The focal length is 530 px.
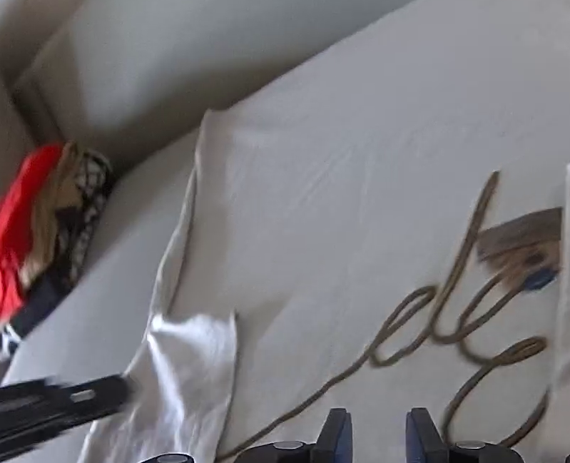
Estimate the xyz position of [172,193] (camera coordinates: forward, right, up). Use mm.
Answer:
(555, -120, 42)

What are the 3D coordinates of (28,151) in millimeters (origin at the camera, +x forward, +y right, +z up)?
(827, -441, 147)

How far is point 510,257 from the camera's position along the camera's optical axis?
0.218 m

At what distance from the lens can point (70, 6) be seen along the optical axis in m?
0.792

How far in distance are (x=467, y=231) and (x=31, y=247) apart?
0.552 metres

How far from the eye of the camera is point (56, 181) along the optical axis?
0.671m

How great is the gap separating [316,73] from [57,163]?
0.389 meters

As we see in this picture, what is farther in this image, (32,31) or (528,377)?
(32,31)

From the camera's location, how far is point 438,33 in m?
0.412

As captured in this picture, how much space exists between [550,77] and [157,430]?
32.0 cm

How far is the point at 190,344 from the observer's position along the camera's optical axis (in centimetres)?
33.1

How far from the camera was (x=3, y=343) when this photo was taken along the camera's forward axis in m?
0.688

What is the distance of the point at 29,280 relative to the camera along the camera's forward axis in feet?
2.043

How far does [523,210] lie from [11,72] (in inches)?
38.42

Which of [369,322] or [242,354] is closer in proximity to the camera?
[369,322]

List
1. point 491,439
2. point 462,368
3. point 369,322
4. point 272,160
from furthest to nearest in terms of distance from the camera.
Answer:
1. point 272,160
2. point 369,322
3. point 462,368
4. point 491,439

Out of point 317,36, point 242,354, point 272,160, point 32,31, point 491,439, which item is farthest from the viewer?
point 32,31

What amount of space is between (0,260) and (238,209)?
393 millimetres

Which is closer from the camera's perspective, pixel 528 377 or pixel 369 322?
pixel 528 377

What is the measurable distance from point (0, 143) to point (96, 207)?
0.266 metres

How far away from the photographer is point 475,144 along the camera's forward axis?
0.288 meters

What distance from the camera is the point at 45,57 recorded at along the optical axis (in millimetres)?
782

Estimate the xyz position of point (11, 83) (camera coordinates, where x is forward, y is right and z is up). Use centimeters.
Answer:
(86.3, -51.4, 28.5)
